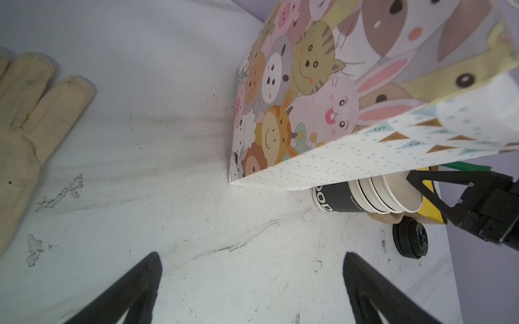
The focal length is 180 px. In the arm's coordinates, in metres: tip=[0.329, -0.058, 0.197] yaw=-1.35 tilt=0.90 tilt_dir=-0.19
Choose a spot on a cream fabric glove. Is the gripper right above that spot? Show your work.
Cream fabric glove: pixel (62, 105)
Spot straight below the gripper: (192, 242)
Gap right in the image ≈ -0.163 m
Gap up in the image ≈ 0.143 m
Image right, in the arm's axes = (cos(yaw), sin(yaw)) = (cos(-1.35), sin(-1.35)) = (0.219, -0.976)
Image up, in the arm's axes = (-sin(yaw), cos(yaw)) = (0.976, 0.219)
Move = gap right × image right + gap up × image up = -0.163 × (0.219, -0.976) + 0.143 × (0.976, 0.219) = (0.104, 0.190) m
Goal = tip + move = (0.329, -0.058) + (0.104, 0.190) = (0.433, 0.132) m
Length of the move = √(0.104² + 0.190²) = 0.217 m
Lined up (within 0.02 m)? 0.217 ≥ 0.02, so no
